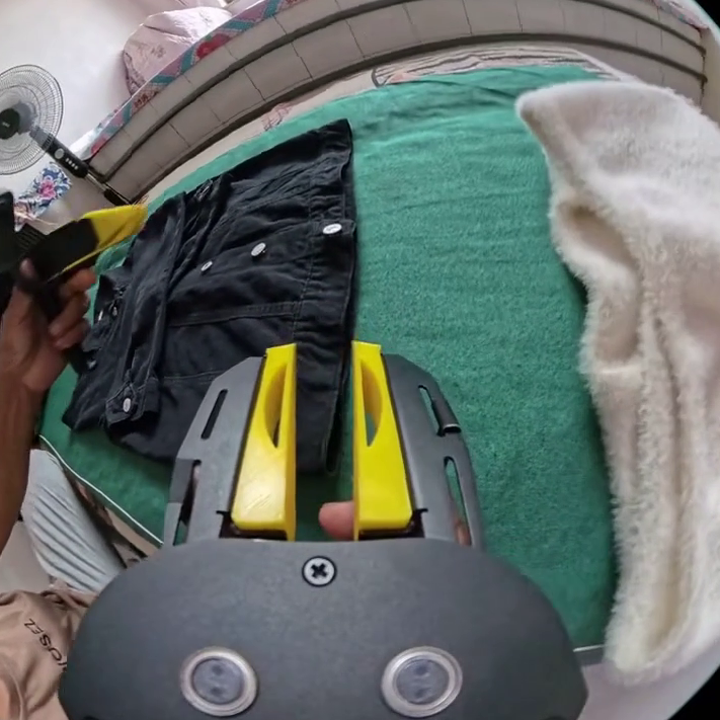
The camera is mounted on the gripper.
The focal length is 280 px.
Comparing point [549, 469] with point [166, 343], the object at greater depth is point [166, 343].
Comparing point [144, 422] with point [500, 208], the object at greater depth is point [144, 422].
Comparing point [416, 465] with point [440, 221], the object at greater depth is point [440, 221].
